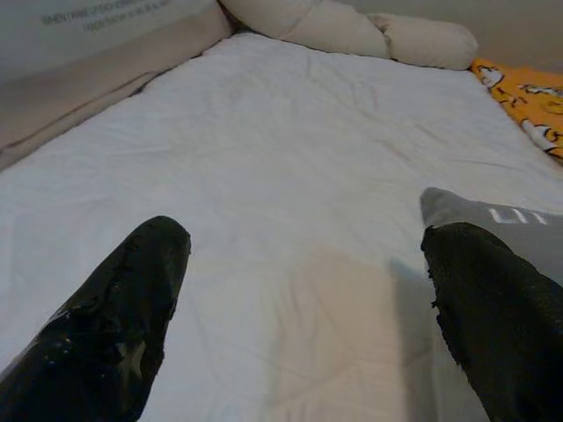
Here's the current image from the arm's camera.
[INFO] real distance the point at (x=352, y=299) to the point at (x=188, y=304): 14.3 centimeters.
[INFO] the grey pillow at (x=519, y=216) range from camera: 25.6 centimeters.
